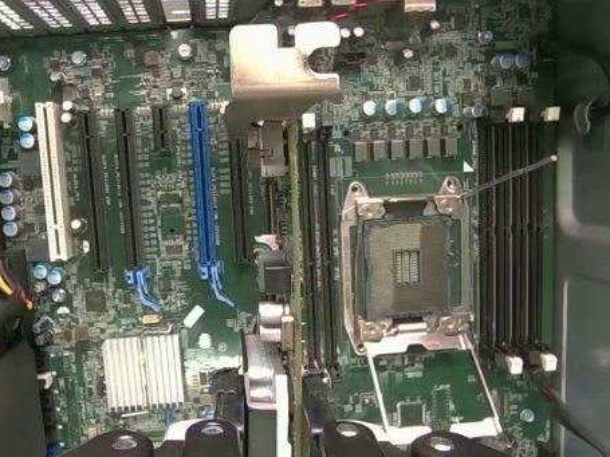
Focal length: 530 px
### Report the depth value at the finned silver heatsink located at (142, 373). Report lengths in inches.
Roughly 12.0 inches from the viewpoint.

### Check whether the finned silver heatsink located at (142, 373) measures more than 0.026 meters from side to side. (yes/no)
Yes.

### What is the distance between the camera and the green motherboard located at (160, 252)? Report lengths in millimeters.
It's about 303 millimeters away.

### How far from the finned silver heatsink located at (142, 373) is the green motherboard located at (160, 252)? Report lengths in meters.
0.071 meters

